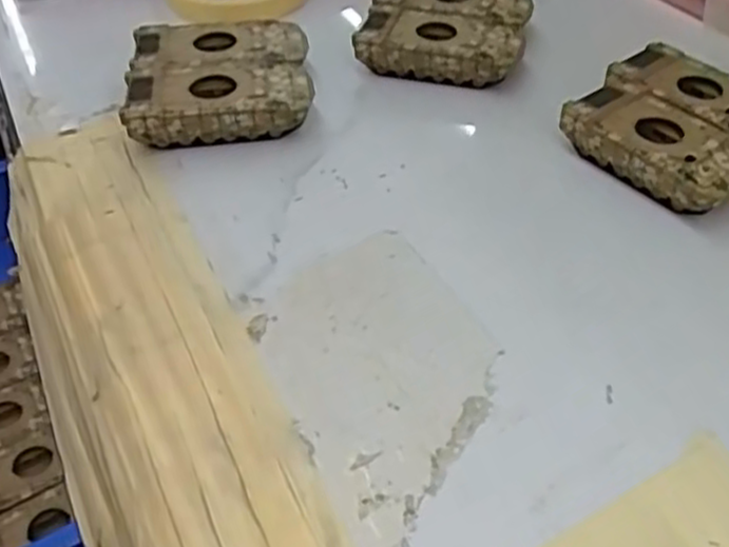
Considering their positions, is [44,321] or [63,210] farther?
[63,210]

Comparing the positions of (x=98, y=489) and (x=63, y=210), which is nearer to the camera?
(x=98, y=489)

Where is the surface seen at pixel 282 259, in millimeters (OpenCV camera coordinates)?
(-38, -6, 376)

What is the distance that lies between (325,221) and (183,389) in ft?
0.39

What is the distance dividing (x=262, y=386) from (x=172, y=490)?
51mm

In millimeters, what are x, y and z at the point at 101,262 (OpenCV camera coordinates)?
(-115, -5, 366)

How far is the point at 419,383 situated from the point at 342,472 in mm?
48

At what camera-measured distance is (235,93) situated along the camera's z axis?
0.43 metres

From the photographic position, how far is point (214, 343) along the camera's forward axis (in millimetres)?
336

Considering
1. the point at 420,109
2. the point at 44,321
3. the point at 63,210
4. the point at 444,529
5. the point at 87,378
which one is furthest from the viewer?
the point at 420,109

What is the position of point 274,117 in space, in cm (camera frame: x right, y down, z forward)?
(-4.6, -8.1, 42.2)

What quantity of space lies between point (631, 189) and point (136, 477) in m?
0.27

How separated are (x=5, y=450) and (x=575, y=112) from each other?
43.0 centimetres

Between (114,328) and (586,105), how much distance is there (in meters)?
0.25

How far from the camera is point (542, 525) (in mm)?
274

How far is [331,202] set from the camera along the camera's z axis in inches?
15.89

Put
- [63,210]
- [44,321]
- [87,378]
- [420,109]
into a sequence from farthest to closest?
[420,109] → [63,210] → [44,321] → [87,378]

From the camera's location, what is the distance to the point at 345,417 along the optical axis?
309 millimetres

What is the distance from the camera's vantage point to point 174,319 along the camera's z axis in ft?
1.11

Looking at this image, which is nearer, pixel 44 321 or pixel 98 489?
pixel 98 489

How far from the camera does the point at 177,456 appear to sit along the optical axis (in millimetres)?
292

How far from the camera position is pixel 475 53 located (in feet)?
1.50

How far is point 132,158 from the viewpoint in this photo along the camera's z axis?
1.403ft
